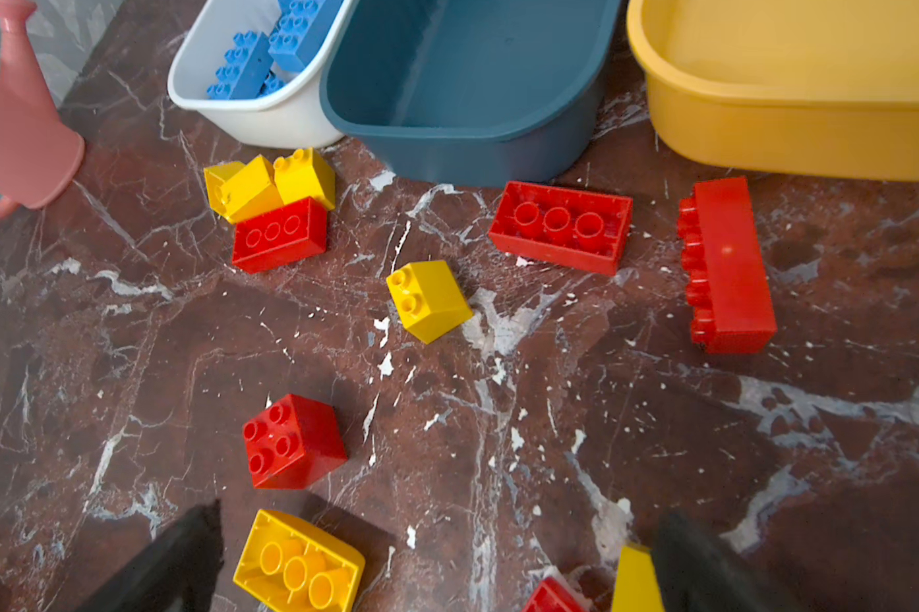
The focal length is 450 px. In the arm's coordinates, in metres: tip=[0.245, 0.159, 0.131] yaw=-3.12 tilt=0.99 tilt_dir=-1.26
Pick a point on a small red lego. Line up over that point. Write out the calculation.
Small red lego: pixel (295, 449)
Going straight down, the gripper lands at: (544, 520)
Gap right in the image ≈ -0.109 m
Gap up in the image ≈ 0.028 m
Image right, in the arm's axes = (cos(yaw), sin(yaw)) = (cos(-3.12), sin(-3.12)) = (-1.000, -0.022)
Image up, in the arm's axes = (-sin(yaw), cos(yaw)) = (0.022, -1.000)
Move = gap right * image right + gap up * image up = -0.109 * (-1.000, -0.022) + 0.028 * (0.022, -1.000) = (0.110, -0.026) m
Target = tip + move = (0.245, 0.159) + (0.110, -0.026) = (0.355, 0.133) m
Length of the move = sqrt(0.110^2 + (-0.026)^2) = 0.113 m
Already lined up (within 0.02 m)? 0.113 >= 0.02, so no
